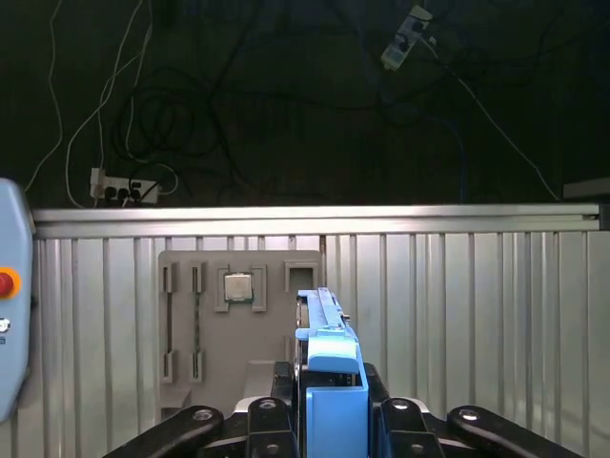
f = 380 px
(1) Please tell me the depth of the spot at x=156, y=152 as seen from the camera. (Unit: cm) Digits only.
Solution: 131.4
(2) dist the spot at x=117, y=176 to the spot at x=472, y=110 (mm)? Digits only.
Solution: 1287
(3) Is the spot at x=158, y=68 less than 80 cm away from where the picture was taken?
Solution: No.
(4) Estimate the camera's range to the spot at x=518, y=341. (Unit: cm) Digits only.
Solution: 50.9
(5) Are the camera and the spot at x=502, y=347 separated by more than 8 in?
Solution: Yes.
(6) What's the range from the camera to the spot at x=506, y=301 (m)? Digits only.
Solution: 0.508
